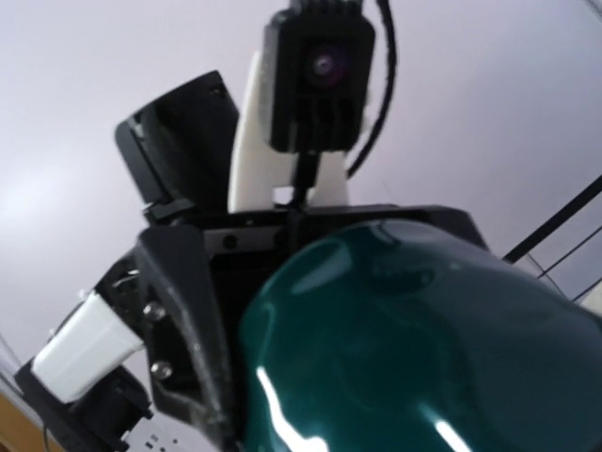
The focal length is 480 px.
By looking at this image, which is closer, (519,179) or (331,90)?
(331,90)

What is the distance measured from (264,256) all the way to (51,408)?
341 mm

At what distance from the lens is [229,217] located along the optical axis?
184 millimetres

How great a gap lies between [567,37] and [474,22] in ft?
0.46

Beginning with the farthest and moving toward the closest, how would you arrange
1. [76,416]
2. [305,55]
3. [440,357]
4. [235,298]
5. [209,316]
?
[76,416], [235,298], [305,55], [209,316], [440,357]

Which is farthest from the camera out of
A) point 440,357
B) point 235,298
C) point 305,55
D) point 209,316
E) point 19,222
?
point 19,222

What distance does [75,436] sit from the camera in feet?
1.34

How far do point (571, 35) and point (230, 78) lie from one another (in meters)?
0.48

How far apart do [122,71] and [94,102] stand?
0.06 metres

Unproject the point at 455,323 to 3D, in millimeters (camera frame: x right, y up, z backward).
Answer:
(25, -15, -73)

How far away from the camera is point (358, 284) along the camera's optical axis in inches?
3.76

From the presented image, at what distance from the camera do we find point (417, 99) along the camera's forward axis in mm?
620

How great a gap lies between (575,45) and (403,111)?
10.67 inches

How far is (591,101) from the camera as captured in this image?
0.60 meters

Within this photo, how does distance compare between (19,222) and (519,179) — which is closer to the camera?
(519,179)

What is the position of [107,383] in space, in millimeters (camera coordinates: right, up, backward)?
(-190, -158, -451)

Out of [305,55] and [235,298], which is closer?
[305,55]

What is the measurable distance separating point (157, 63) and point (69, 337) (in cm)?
41.2

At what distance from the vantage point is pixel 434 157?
63.0 cm

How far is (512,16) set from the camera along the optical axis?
0.60 m

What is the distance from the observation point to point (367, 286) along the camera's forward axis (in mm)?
93

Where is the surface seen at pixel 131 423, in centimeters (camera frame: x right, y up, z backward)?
(-16.6, -19.8, -44.9)

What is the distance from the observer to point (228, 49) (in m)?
0.62
